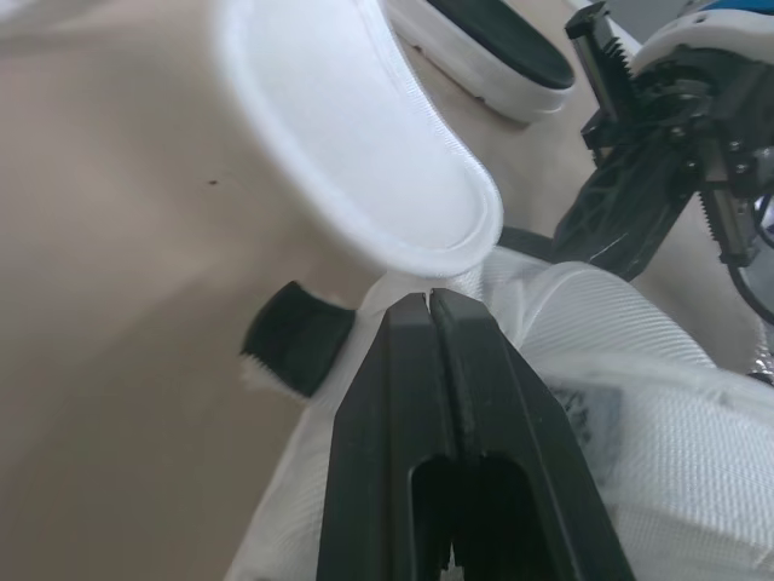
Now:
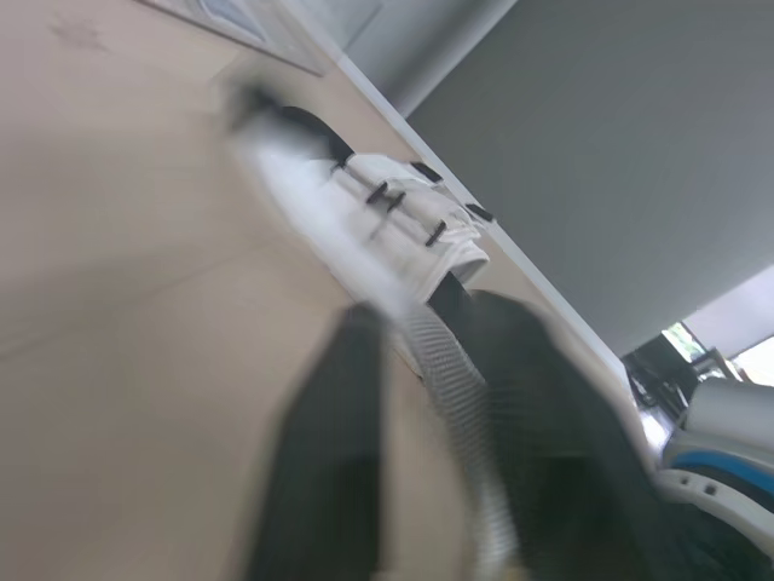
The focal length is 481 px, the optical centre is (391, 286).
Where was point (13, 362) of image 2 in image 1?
out of view
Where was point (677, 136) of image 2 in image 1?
out of view
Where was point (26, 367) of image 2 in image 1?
out of view
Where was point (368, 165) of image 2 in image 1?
out of view
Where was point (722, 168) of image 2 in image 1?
out of view
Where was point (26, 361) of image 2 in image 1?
out of view
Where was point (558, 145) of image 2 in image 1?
out of view
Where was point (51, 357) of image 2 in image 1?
out of view
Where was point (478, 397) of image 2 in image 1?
on the gripper
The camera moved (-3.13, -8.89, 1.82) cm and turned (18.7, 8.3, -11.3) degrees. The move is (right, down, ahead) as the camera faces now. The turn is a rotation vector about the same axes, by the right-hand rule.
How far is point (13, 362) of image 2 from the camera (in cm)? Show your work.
Same point in image 1: out of view, so can't triangulate
Estimated depth ≈ 12.7 cm
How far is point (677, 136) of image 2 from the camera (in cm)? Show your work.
Same point in image 1: out of view, so can't triangulate
Estimated depth ≈ 82.6 cm
